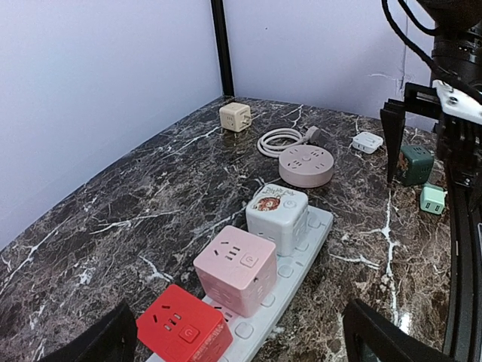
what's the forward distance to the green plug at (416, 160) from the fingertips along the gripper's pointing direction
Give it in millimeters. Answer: About 289mm.
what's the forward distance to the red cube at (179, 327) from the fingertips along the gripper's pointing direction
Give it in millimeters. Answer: About 53mm.
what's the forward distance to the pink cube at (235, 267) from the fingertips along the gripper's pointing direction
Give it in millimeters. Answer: About 107mm.
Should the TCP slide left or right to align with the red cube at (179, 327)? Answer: Left.
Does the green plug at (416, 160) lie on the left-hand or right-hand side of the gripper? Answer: Right.
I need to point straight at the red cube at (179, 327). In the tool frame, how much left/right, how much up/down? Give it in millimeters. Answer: Left 46mm and down 89mm.
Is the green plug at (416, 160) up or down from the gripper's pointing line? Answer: Down.
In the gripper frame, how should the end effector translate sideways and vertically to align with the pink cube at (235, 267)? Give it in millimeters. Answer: Left 3mm and down 70mm.
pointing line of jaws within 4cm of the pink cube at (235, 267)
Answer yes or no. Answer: No.
